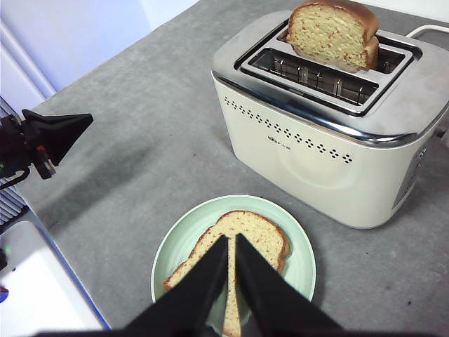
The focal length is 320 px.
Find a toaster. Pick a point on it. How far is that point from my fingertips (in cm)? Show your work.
Where the fingertips would meet: at (232, 243), depth ~ 12.3 cm
Toaster: at (309, 148), depth ~ 33.0 cm
Ahead = object depth - fingertip depth = 33.0 - 12.3 = 20.7 cm
Right of the fingertips ~ 8.1 cm
Down from the fingertips ~ -5.0 cm
Straight-line distance = sqrt(ahead**2 + right**2 + down**2) = sqrt(20.7**2 + 8.1**2 + (-5.0)**2) = 22.8 cm
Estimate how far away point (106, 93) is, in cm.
70.1
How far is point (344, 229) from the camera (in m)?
0.413
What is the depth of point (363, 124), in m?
0.279
